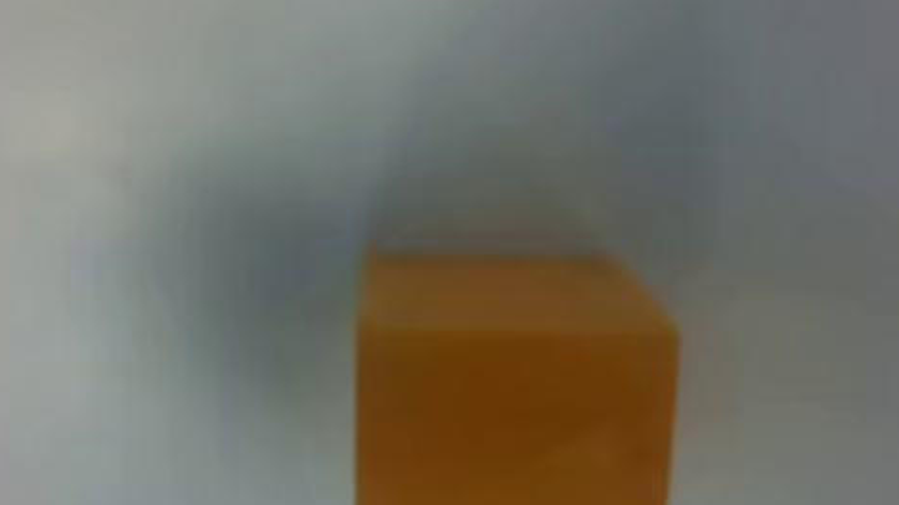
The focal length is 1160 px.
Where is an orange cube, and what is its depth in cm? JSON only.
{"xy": [515, 387], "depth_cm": 14.9}
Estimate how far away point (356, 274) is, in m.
0.188
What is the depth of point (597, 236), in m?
0.187
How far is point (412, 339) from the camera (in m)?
0.147
